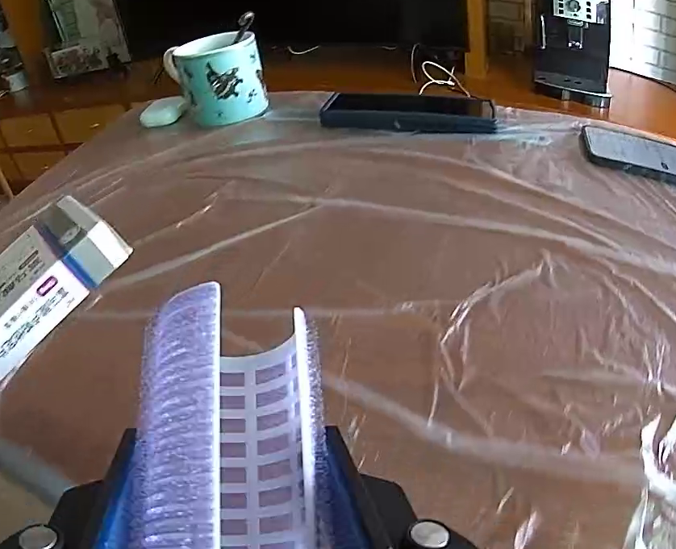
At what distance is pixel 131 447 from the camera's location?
0.314ft

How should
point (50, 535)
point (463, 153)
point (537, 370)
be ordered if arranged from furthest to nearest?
point (463, 153) > point (537, 370) > point (50, 535)

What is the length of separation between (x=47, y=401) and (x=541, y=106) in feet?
4.15

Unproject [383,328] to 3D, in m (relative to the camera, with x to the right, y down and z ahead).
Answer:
(0.023, 0.027, 0.248)

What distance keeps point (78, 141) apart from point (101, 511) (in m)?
2.13

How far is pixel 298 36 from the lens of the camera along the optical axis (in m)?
1.47

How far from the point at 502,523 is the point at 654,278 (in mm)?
187

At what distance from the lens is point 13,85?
2113 mm

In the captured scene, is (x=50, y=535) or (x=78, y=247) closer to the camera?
(x=50, y=535)

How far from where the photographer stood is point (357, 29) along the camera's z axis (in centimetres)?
139.8

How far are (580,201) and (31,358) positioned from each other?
1.237 ft

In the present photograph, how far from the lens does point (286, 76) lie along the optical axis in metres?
1.45

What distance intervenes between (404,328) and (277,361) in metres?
0.14

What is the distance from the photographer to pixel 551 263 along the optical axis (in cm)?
27.7

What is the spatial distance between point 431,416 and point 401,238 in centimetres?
12.7

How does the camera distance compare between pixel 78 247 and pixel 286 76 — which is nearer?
pixel 78 247

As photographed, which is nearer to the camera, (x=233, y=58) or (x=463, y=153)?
(x=463, y=153)

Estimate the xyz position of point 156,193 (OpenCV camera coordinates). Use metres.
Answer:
(-0.143, -0.067, 0.377)

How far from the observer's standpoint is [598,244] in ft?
0.95

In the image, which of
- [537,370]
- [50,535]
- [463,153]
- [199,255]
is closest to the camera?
[50,535]

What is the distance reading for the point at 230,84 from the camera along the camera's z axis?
1.455 ft

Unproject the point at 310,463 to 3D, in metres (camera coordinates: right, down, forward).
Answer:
(-0.005, 0.039, 0.098)

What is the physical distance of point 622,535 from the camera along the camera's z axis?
15.3cm
